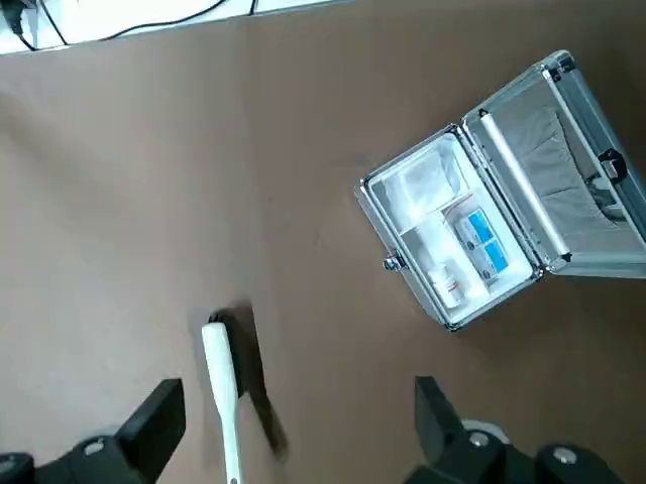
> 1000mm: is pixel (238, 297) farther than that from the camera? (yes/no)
no
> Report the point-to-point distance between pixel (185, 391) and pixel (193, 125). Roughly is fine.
447mm
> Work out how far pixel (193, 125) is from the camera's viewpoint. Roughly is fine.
642mm
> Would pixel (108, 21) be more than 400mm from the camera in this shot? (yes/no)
yes
